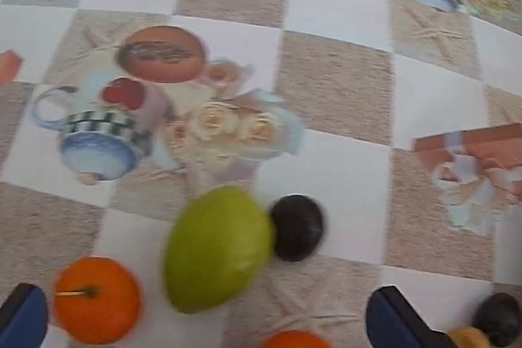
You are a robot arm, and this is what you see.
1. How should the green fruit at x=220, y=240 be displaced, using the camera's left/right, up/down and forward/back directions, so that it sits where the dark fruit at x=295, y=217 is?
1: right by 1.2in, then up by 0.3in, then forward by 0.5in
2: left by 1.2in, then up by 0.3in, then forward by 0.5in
1: right by 1.2in, then up by 0.3in, then forward by 0.5in
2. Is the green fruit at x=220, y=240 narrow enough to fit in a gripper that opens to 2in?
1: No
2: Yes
2: Yes
